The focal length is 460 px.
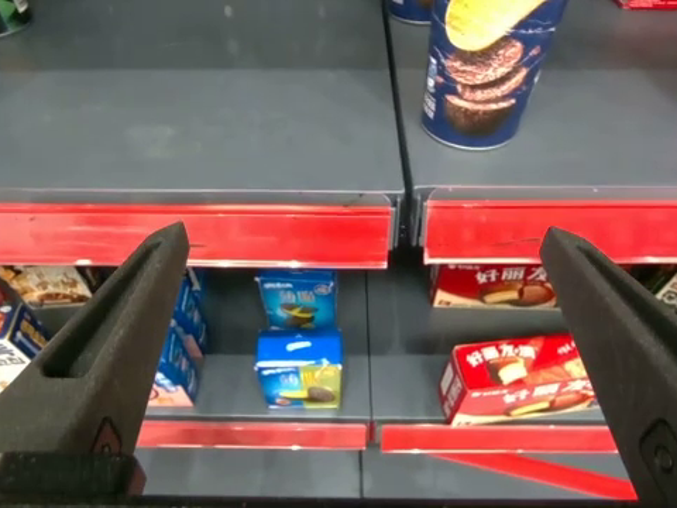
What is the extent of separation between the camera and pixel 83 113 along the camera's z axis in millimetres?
333

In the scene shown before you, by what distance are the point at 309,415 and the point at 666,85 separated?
0.522 meters

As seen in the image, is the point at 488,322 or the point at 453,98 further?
the point at 488,322

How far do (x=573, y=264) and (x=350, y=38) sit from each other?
1.111 feet

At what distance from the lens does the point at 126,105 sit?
33.9 centimetres

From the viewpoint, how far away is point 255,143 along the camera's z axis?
307 mm

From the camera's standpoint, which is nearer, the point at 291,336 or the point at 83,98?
the point at 83,98

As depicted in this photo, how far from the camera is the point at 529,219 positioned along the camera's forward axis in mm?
272

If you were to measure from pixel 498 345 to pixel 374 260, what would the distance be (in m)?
0.327

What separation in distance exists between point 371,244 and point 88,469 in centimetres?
23.1

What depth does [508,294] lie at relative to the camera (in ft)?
2.251

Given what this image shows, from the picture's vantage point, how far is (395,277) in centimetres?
75.1

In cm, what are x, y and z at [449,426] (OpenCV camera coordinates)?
(14.6, 22.7, 60.4)

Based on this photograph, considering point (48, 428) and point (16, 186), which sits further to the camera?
point (16, 186)

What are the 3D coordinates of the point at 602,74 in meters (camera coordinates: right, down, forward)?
(0.201, -0.137, 0.347)

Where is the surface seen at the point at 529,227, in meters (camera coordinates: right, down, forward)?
(0.114, -0.016, 0.275)

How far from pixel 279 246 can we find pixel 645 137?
0.816ft

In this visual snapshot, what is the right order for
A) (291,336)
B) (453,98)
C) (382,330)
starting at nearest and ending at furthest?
(453,98) → (291,336) → (382,330)

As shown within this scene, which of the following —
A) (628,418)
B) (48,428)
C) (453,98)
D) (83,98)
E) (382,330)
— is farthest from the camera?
(382,330)

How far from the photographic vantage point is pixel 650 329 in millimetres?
90

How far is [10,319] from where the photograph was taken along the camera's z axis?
1.715ft

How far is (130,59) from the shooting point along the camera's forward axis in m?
0.380

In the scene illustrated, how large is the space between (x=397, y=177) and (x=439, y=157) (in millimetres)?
33
